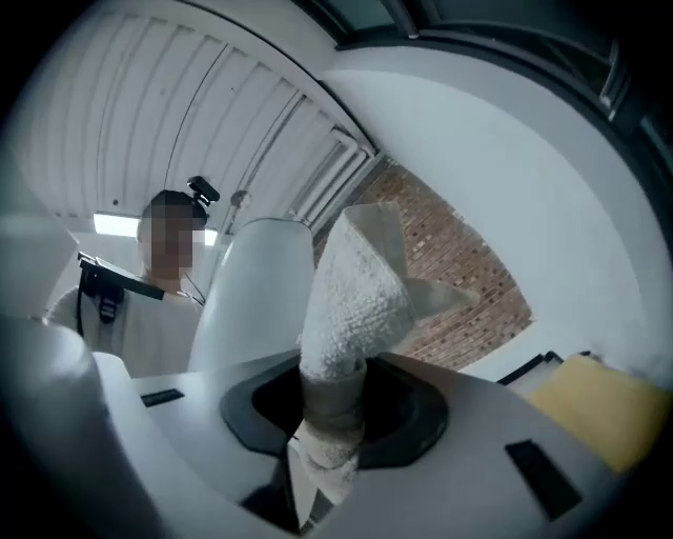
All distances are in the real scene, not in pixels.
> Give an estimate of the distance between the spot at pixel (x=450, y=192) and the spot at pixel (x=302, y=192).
about 1.69 m
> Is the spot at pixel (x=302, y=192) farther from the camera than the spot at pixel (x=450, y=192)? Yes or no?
yes
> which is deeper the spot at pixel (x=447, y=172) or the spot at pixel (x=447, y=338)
the spot at pixel (x=447, y=338)
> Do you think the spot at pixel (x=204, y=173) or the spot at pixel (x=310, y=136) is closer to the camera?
the spot at pixel (x=204, y=173)
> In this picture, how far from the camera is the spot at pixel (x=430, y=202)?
about 1.33 m
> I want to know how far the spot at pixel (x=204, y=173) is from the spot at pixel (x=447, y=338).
about 2.76 m
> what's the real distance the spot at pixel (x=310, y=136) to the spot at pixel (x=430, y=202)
about 1.42 m
